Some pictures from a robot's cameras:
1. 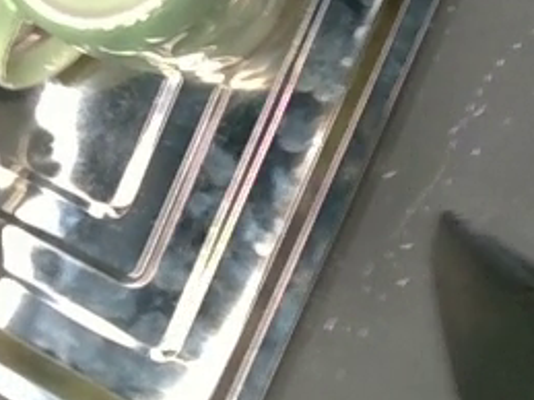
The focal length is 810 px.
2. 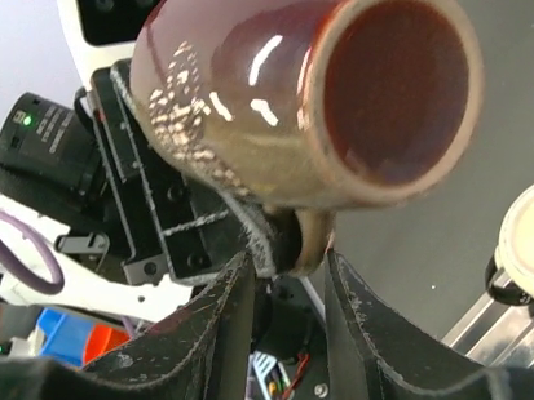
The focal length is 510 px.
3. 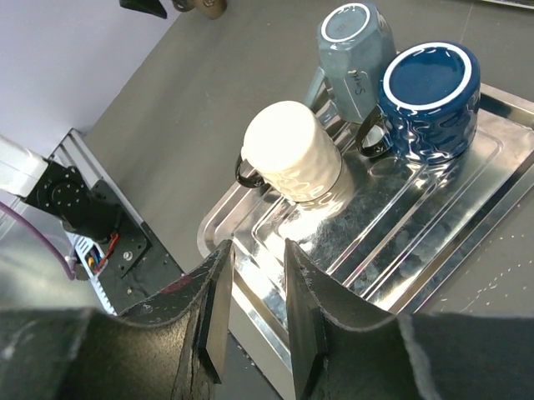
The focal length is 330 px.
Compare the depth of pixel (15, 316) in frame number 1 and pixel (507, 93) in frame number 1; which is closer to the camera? Pixel (507, 93) in frame number 1
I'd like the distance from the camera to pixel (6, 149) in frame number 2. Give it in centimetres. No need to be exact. 28 cm
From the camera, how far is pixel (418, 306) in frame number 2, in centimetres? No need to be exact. 47 cm
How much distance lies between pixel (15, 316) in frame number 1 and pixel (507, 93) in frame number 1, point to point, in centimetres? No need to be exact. 23 cm
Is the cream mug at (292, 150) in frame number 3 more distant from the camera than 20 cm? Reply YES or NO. YES
